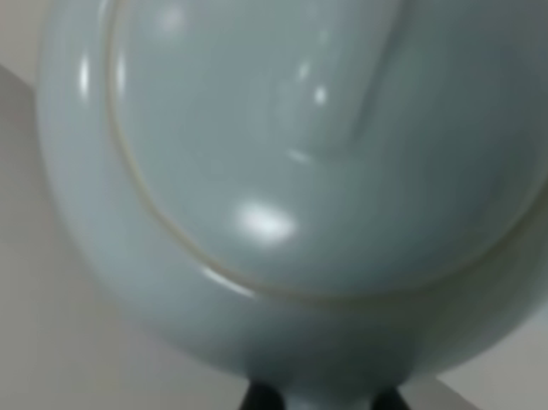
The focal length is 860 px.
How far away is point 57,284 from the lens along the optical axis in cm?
43.2

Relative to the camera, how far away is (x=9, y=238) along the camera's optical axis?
1.442ft

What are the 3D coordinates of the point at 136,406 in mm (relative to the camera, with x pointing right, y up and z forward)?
(-65, -95, 413)

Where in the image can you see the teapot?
(327,92)

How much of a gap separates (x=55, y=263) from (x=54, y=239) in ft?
0.043

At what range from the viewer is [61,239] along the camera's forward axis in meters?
0.443

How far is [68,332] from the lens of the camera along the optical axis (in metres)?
0.423

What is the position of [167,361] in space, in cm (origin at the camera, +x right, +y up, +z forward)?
(-5.2, -7.6, 42.3)

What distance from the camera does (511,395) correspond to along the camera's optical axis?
35.9 cm

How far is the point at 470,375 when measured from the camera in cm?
36.8

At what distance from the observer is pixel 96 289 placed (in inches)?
17.08

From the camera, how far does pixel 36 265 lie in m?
0.435
